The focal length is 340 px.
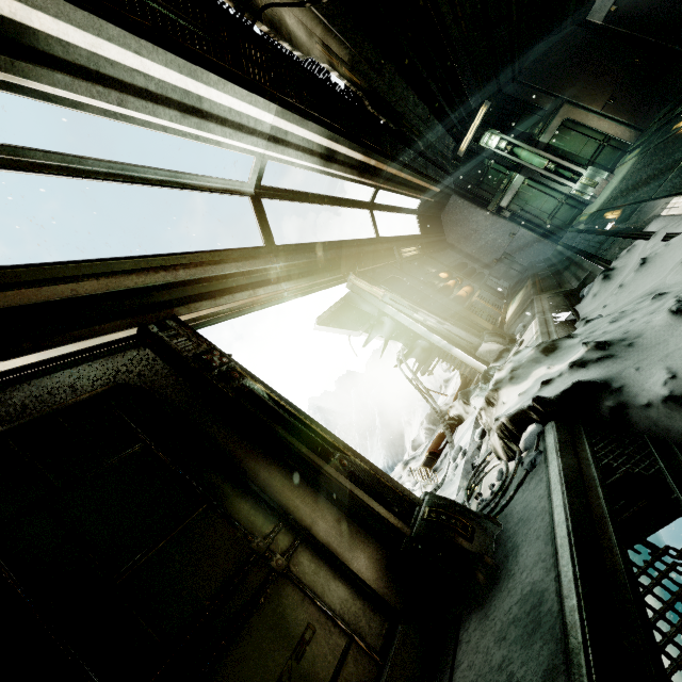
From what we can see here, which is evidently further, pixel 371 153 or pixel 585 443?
pixel 371 153

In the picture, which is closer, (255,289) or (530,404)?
(530,404)

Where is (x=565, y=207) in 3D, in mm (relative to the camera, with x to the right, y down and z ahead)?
(7421, -4424, 11281)

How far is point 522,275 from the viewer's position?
10680mm

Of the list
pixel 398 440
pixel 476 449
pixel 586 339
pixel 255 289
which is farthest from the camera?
pixel 398 440

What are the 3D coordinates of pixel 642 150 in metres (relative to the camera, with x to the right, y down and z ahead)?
(7.09, -4.48, 8.03)

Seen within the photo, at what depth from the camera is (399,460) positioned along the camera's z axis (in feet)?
57.5

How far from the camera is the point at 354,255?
19.7 ft

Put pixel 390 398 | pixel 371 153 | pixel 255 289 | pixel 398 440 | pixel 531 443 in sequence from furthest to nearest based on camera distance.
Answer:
pixel 390 398 → pixel 398 440 → pixel 371 153 → pixel 255 289 → pixel 531 443

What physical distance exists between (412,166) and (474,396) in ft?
20.0

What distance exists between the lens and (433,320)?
5.29 metres

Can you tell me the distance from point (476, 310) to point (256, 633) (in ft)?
24.0

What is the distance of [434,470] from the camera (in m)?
5.52

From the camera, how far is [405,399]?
18875mm

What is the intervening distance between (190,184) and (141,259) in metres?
1.00

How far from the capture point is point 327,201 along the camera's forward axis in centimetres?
551

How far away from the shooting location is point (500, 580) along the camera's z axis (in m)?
1.63

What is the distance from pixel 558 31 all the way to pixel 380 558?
14514 mm

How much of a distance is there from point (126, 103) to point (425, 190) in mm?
8565

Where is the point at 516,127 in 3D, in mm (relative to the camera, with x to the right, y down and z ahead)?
(5791, -7059, 11266)

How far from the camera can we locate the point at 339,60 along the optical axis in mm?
4824

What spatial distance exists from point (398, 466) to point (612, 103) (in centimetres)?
1214

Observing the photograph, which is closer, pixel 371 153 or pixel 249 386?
pixel 249 386
